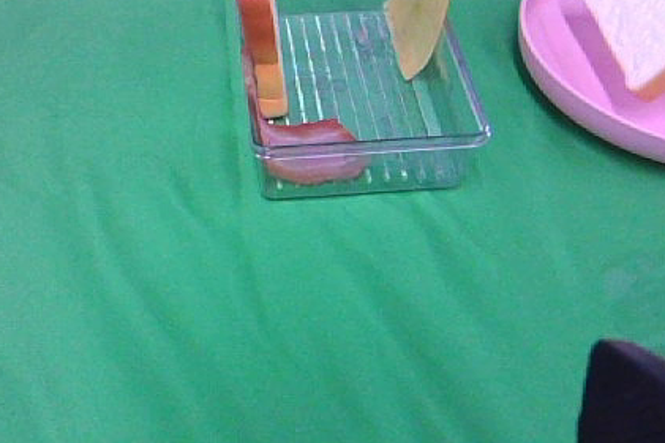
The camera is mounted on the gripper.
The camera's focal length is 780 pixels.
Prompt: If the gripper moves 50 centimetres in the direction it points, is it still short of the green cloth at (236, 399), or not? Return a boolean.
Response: false

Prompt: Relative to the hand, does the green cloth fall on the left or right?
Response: left

